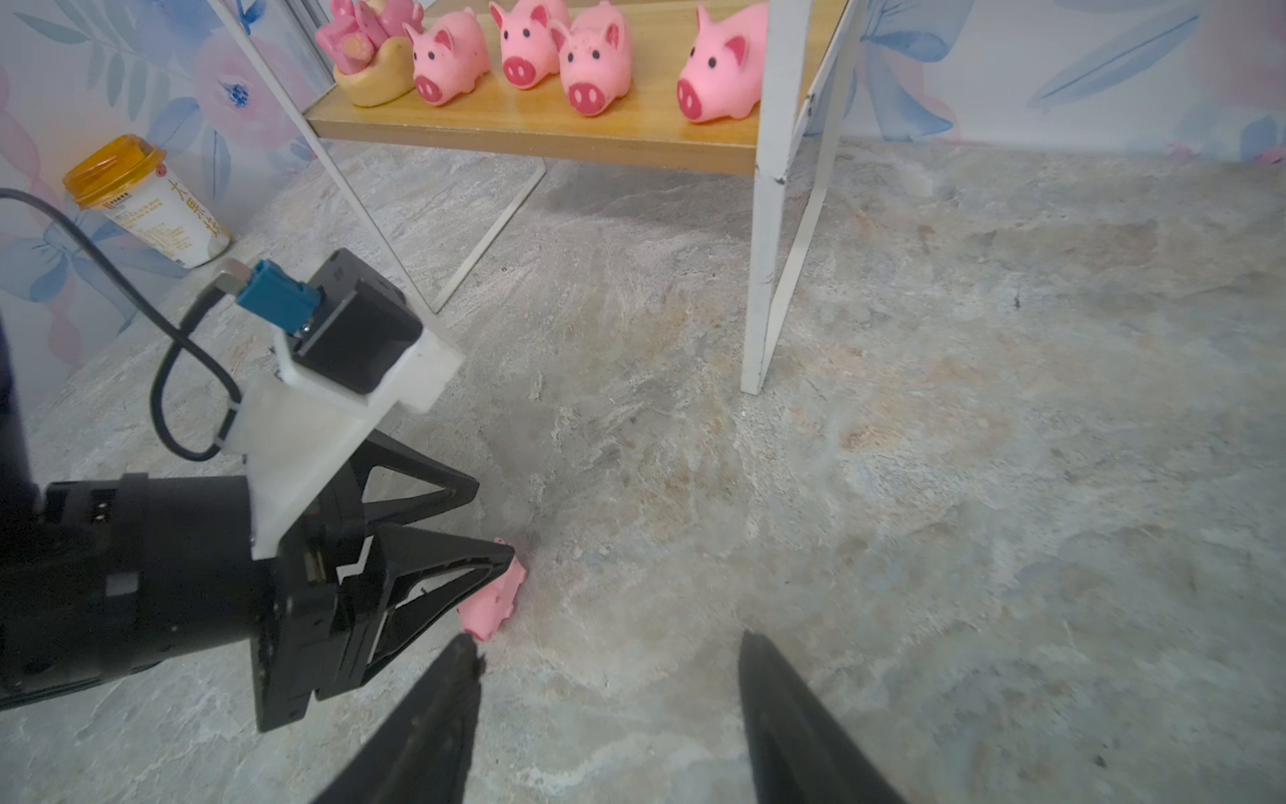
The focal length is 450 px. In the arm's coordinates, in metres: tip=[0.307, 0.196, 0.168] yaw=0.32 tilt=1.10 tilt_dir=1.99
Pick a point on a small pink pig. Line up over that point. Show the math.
Small pink pig: pixel (596, 45)
Where the gripper would land: (679, 711)
Gap right in the picture ≈ -0.002 m
Gap up in the picture ≈ 0.203 m
Picture right, in the arm's axes = (cos(yaw), sin(yaw)) = (cos(0.32), sin(0.32)) = (0.949, 0.315)
Picture up, in the arm's axes = (-sin(yaw), cos(yaw)) = (-0.315, 0.949)
Move = gap right · picture right + gap up · picture up = -0.002 · (0.949, 0.315) + 0.203 · (-0.315, 0.949) = (-0.066, 0.192) m
Target = tip + move = (0.307, 0.196) + (-0.066, 0.192) = (0.241, 0.388) m
Distance to move = √((-0.066)² + 0.192²) = 0.203 m
Lined up already (within 0.02 m)? 0.203 ≥ 0.02, so no
